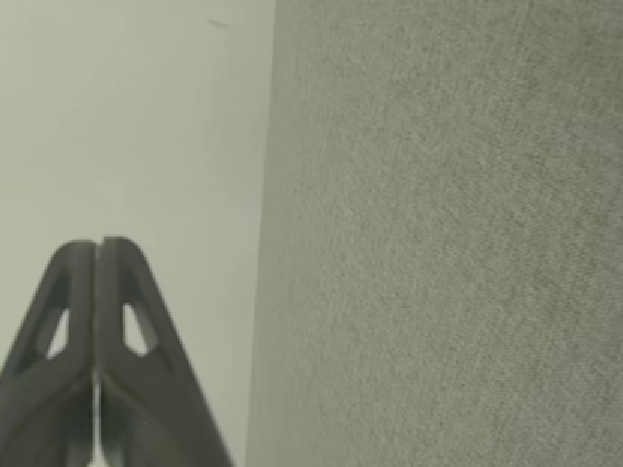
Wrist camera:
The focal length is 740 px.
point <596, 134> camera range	191 millimetres
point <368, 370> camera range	330 millimetres
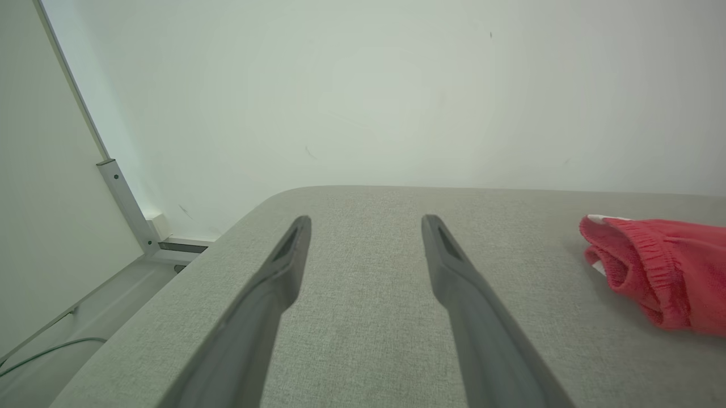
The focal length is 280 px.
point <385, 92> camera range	592 millimetres
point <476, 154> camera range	610 millimetres
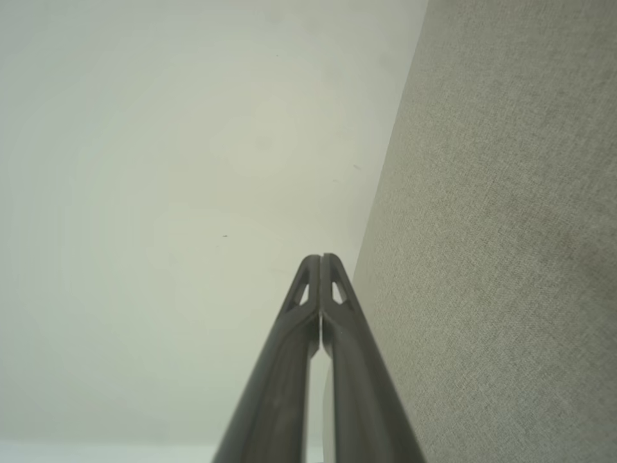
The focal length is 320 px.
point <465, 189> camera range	235 millimetres
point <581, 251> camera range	136 millimetres
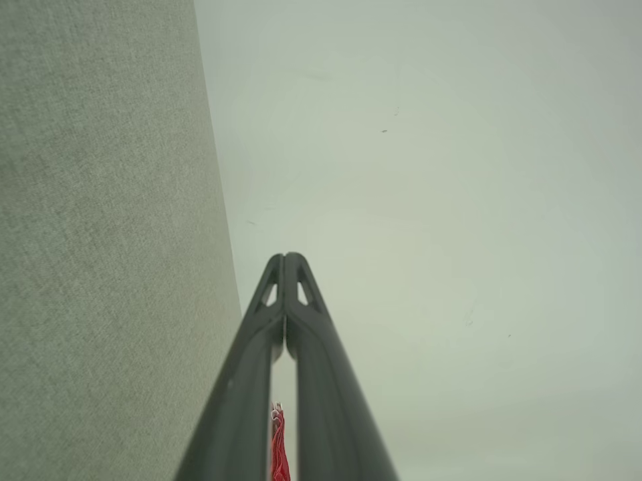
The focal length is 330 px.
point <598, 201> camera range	519 millimetres
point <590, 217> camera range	530 millimetres
